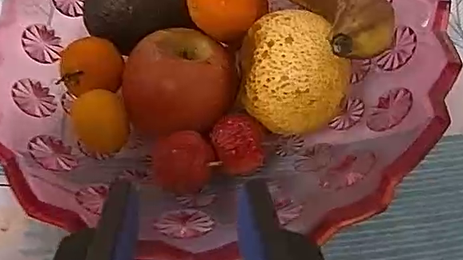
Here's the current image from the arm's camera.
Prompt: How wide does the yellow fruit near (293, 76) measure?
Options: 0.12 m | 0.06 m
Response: 0.06 m

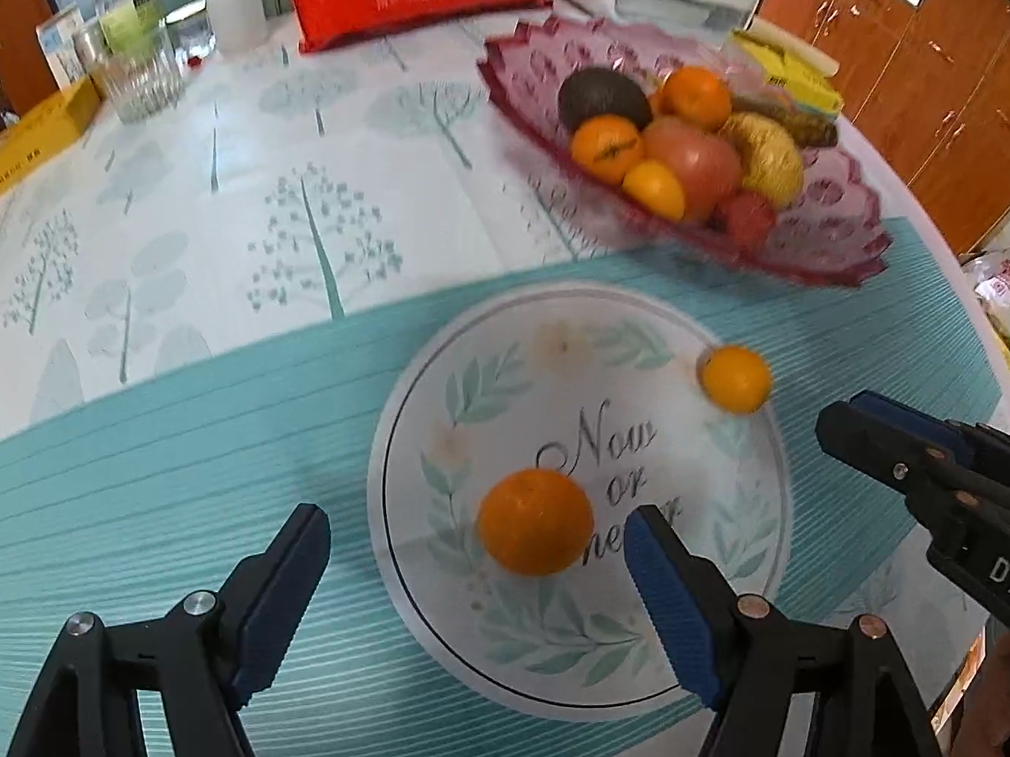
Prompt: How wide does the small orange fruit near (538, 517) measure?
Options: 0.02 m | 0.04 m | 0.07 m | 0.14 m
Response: 0.04 m

